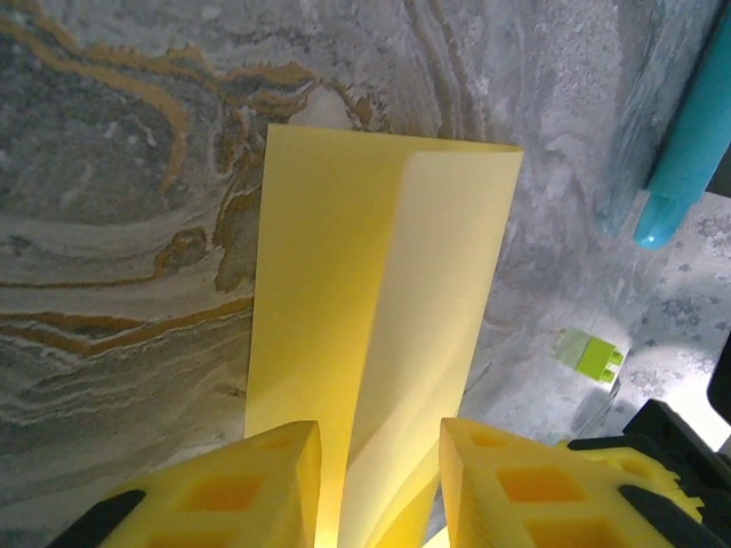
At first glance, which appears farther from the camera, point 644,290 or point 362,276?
point 644,290

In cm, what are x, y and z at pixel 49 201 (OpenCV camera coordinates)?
(-4.2, -1.0, 5.8)

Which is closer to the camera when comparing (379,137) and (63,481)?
(63,481)

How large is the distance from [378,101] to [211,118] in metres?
0.038

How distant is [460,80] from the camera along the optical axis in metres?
0.113

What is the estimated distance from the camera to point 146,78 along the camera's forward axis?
0.061m

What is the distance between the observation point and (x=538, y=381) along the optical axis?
0.291m

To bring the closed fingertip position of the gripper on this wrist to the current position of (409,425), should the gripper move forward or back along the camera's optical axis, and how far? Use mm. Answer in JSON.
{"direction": "forward", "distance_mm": 54}

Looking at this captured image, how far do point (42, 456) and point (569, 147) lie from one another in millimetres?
190

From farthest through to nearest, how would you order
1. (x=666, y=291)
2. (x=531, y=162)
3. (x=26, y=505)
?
(x=666, y=291) → (x=531, y=162) → (x=26, y=505)

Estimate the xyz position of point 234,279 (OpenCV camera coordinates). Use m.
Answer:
(-0.026, 0.001, 0.085)

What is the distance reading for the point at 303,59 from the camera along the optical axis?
0.078m

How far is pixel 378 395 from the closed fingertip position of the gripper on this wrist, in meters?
0.031

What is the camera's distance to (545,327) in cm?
25.4

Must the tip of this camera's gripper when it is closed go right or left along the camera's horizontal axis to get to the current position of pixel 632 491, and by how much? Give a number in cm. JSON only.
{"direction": "right", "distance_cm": 3.5}

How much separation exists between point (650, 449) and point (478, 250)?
0.390 ft

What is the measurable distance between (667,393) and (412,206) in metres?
0.692

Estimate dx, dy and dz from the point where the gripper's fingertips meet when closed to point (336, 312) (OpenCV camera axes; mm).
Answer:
(-9, -26, 10)

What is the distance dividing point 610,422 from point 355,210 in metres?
0.743

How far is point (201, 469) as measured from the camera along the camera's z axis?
0.071 m

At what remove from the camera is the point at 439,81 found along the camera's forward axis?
4.22 inches

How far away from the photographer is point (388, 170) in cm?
10.0

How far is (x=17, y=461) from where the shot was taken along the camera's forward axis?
0.068 meters

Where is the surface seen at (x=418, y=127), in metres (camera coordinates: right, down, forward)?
(0.011, -0.035, 0.108)

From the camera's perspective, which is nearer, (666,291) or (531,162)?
(531,162)

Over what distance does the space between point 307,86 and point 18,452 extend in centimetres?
7.6

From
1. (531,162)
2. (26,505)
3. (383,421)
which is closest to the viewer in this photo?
(26,505)
